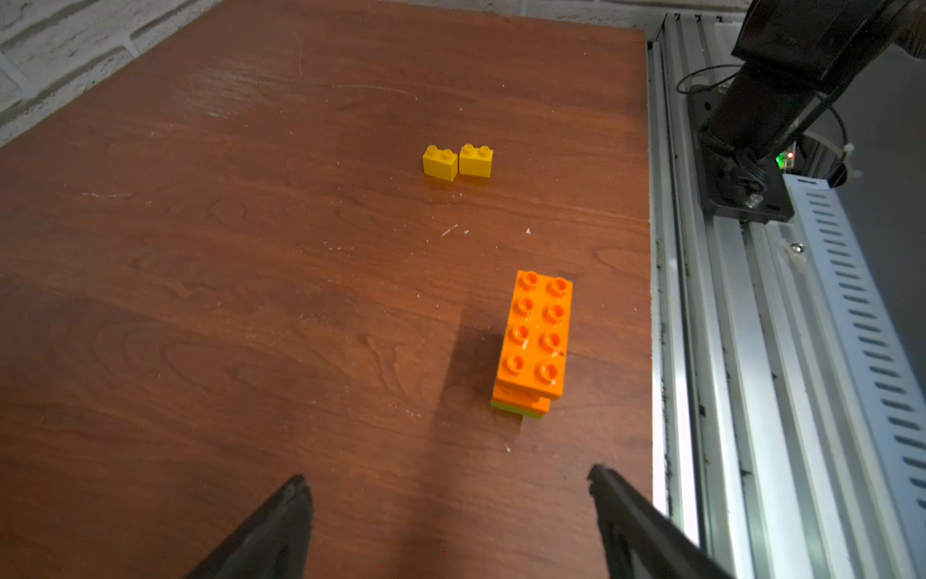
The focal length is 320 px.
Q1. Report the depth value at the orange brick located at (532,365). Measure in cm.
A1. 16.8 cm

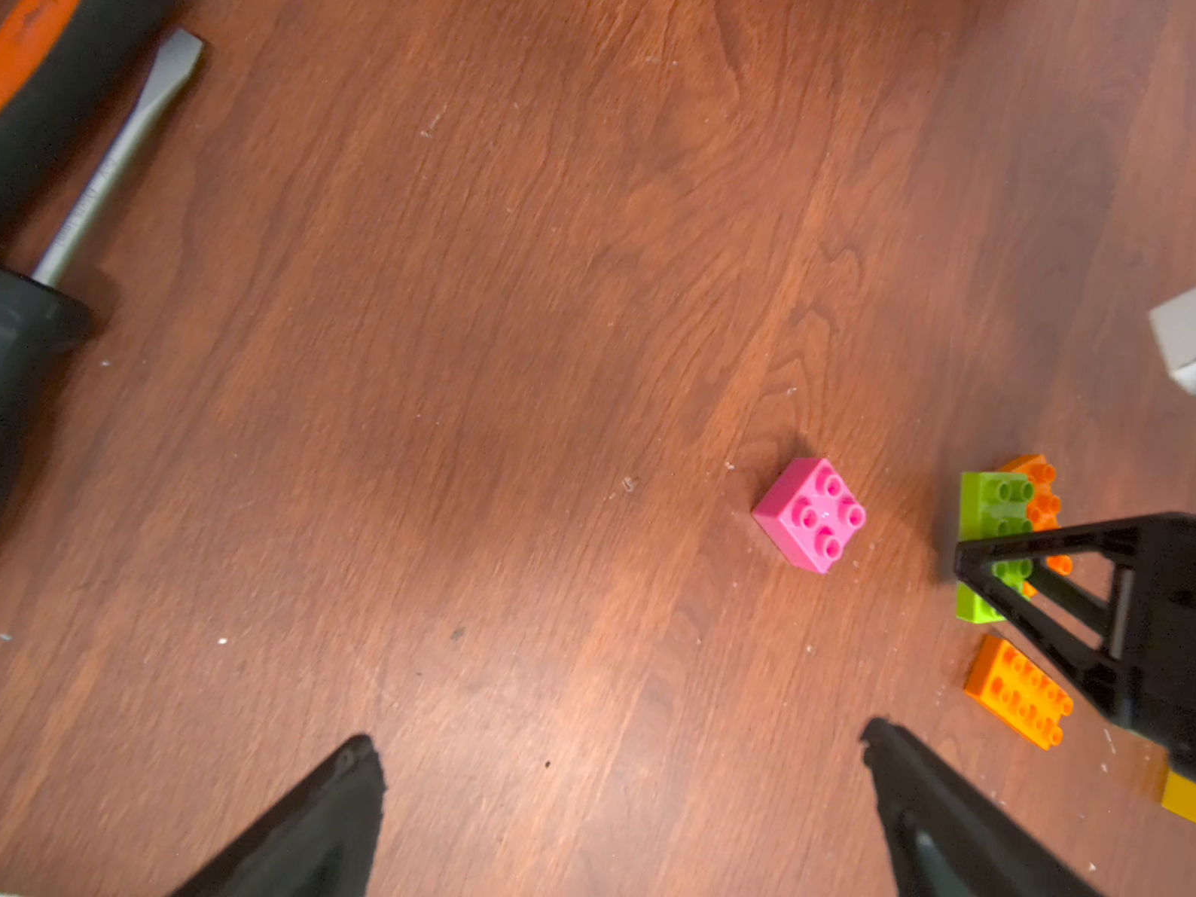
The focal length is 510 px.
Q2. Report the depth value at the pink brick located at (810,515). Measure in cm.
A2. 20.3 cm

